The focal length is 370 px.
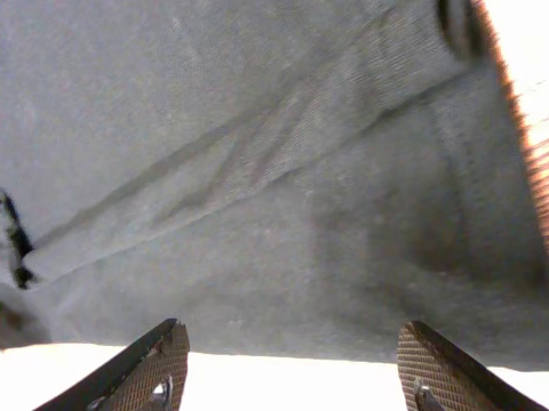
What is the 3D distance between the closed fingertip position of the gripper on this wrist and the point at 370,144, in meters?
0.065

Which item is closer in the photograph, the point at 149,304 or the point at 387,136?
the point at 387,136

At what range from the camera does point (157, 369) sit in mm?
78

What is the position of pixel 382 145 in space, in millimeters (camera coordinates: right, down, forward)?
(35, -19, 117)

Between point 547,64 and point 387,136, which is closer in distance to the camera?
point 547,64

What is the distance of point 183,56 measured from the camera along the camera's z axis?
0.146m

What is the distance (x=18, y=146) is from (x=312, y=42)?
24.2 centimetres

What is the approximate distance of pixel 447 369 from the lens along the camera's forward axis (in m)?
0.066

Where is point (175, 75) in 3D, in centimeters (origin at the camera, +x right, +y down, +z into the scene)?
(-4.0, -5.3, 15.3)

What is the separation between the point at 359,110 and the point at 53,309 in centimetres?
40.2

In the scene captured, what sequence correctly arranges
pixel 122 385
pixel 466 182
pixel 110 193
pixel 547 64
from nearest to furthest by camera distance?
1. pixel 122 385
2. pixel 547 64
3. pixel 466 182
4. pixel 110 193

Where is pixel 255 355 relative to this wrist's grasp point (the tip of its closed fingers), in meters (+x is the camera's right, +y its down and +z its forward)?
(-0.015, 0.053, 0.121)

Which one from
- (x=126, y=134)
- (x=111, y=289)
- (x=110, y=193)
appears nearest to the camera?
(x=126, y=134)

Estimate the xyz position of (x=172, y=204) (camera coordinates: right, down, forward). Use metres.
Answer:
(-0.052, 0.000, 0.193)

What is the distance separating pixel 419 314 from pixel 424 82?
0.085 metres

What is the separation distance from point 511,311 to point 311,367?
10.6 cm

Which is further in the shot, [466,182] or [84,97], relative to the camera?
[84,97]

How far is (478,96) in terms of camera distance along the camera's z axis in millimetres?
95

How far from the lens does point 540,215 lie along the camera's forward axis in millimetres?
99

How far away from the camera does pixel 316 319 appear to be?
17.2 cm

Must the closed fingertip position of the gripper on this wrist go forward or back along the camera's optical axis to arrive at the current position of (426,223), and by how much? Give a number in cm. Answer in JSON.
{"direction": "forward", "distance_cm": 2.5}

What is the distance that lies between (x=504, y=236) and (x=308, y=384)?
5.36 inches

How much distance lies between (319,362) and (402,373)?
100mm

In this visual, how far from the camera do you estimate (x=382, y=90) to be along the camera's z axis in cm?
10.9

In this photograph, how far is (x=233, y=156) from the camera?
15.5cm

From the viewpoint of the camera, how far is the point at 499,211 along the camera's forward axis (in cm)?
10.5

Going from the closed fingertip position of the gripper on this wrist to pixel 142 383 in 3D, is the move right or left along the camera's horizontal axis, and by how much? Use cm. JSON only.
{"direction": "left", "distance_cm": 2.9}
